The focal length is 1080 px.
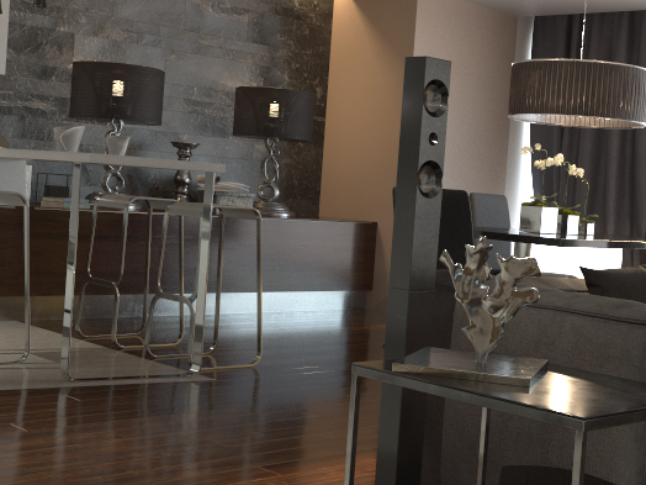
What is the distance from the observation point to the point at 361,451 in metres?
3.89

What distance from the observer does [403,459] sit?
2722 millimetres

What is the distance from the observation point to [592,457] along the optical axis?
2.58 meters

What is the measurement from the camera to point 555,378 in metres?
2.26

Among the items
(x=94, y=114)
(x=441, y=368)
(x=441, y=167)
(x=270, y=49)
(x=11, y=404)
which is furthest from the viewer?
(x=270, y=49)

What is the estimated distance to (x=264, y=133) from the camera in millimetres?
7907

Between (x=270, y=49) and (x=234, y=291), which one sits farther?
(x=270, y=49)

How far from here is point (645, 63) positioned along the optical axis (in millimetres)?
8506

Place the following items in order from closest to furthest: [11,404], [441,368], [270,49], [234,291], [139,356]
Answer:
[441,368] < [11,404] < [139,356] < [234,291] < [270,49]

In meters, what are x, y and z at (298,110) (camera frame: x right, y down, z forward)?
(-0.17, -0.97, 7.96)

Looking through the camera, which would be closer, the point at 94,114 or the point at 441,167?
the point at 441,167

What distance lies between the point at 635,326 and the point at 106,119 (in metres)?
5.65

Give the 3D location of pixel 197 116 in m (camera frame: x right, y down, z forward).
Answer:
(-0.92, -0.93, 8.15)

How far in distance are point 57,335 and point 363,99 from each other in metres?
3.42

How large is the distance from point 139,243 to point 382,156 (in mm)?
2211

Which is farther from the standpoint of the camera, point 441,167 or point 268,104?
point 268,104

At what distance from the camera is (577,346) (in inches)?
105

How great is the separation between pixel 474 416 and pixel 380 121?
5.70 m

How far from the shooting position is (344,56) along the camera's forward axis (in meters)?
8.78

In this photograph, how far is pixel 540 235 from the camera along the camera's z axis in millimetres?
5654

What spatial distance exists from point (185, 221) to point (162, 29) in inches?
59.8

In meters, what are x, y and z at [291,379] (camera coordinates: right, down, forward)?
(-0.15, 0.65, 5.24)

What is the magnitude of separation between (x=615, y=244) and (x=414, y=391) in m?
3.16
